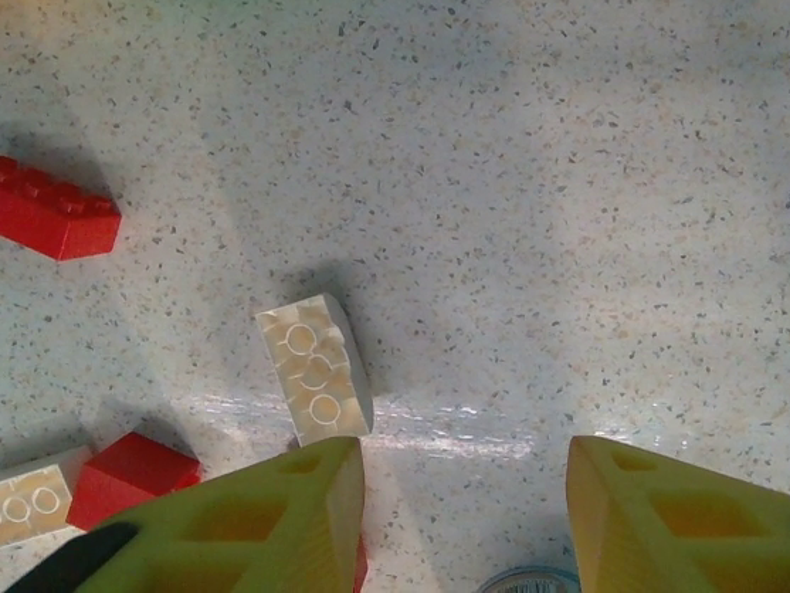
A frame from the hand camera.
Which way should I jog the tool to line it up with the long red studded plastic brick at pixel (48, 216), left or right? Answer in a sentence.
The long red studded plastic brick at pixel (48, 216) lies to the gripper's left.
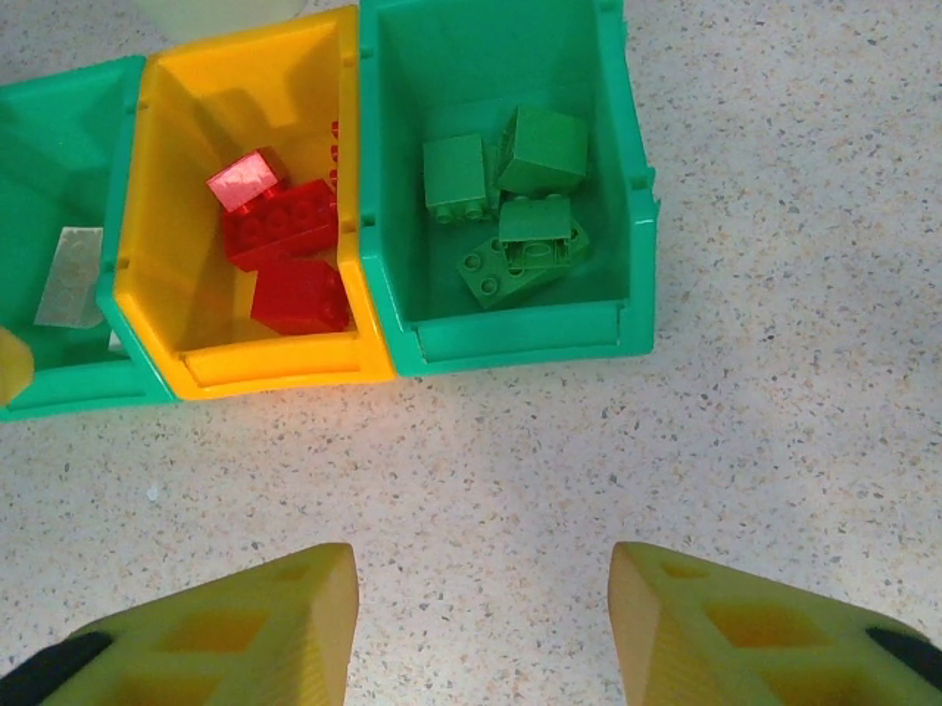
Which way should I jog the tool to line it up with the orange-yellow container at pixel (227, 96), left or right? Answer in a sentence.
The orange-yellow container at pixel (227, 96) lies to the gripper's left.
